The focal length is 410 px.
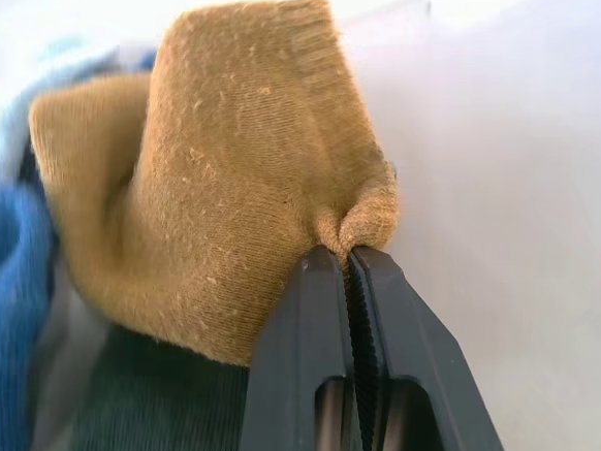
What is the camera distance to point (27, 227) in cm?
10.0

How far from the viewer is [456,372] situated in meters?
0.060

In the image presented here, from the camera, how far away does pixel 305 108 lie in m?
0.105

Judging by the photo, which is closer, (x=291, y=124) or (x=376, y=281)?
(x=376, y=281)

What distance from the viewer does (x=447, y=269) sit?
0.122 meters

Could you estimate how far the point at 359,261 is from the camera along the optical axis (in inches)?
3.36

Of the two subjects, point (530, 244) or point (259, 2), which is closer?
point (259, 2)

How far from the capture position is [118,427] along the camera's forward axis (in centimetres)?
9.3

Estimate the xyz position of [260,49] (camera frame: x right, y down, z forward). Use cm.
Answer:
(-1.0, -4.5, 10.3)

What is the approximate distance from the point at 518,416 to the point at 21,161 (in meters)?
0.159

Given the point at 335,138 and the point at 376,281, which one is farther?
the point at 335,138

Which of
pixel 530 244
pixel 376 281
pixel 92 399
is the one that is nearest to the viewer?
pixel 376 281

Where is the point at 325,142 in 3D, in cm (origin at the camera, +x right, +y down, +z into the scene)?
(0.7, -2.1, 10.6)

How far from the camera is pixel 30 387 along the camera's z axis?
0.324ft

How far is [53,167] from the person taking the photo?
0.359 feet

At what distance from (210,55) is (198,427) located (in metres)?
0.089

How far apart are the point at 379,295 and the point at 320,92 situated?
58mm

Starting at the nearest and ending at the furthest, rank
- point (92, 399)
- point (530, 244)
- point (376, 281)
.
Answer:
point (376, 281) < point (92, 399) < point (530, 244)

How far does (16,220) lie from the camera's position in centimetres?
10.3

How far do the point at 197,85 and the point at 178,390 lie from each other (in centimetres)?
7.5

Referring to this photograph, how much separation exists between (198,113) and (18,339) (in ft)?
0.220

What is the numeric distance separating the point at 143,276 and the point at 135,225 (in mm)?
14

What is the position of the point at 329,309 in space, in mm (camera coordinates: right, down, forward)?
(5, 14, 69)
